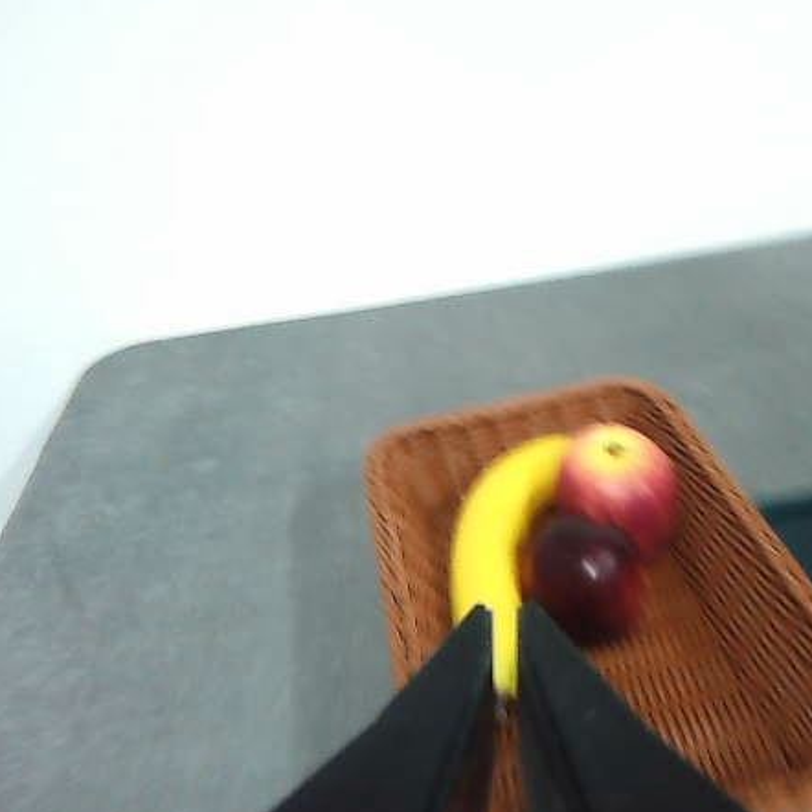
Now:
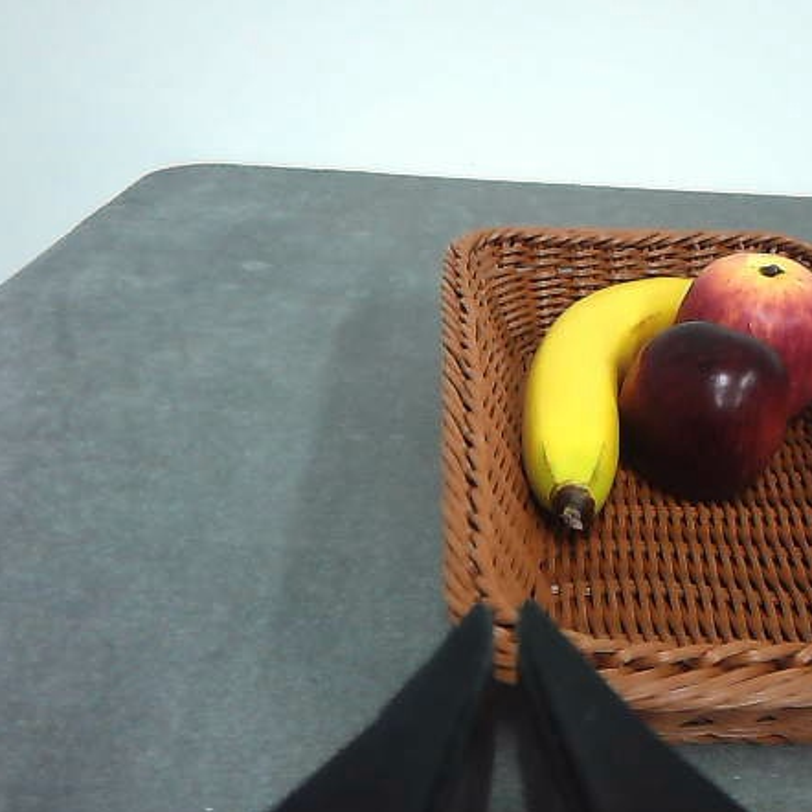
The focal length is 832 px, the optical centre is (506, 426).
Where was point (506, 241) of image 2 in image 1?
[412, 438]
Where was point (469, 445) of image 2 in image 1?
hidden
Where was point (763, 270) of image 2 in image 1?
[609, 450]
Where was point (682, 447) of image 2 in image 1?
[572, 622]
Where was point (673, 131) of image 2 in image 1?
[536, 233]
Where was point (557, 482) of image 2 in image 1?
hidden
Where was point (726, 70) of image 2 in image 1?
[570, 177]
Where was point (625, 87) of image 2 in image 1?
[486, 208]
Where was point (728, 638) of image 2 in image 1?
hidden
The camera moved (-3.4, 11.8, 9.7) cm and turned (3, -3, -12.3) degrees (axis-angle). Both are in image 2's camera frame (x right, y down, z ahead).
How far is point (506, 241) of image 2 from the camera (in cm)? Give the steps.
Same point in image 1: (412, 438)
Lens distortion: small
Corrected for the turn = (412, 438) rotated by (-3, 3, 12.3) degrees = (450, 466)
Shift in y = 466 - 241 = 225 px
Pixels from centre = 466 - 426 = 40 px
Depth = (focal length × move down - pixels from centre × move ahead) / shift = (832 × 11.8 - 40 × 9.7) / 225 = (9817.6 - 388) / 225 = 9429.6 / 225 = 41.9 cm
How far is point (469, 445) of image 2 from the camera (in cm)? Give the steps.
Same point in image 1: hidden, so can't triangulate
Depth by eye ≈ 26.2 cm
